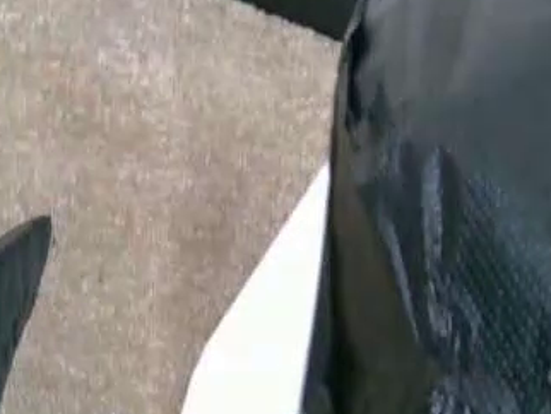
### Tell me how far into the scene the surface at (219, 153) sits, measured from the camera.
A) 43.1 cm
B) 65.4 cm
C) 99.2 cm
A

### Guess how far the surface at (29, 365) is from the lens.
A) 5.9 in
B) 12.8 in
B

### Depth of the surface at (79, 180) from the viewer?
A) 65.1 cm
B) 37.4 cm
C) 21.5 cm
B

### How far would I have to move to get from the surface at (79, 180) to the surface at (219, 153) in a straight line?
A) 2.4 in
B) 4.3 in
B

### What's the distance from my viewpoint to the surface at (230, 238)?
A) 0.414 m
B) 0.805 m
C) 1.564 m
A

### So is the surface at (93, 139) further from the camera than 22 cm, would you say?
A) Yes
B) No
A

